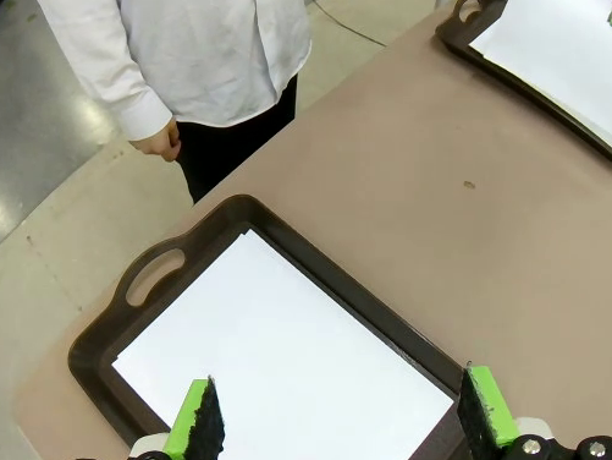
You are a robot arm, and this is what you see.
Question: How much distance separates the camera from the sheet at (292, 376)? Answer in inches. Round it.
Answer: 17

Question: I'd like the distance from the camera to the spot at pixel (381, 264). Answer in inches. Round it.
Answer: 20

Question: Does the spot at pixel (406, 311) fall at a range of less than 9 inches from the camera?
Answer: no

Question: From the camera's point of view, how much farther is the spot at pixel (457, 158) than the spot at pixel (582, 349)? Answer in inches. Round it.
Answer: 5

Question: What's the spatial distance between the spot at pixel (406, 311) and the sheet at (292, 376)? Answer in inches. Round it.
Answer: 6

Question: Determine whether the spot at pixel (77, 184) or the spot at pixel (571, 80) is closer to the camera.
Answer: spot at pixel (571, 80)

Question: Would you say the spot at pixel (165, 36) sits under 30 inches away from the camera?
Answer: yes

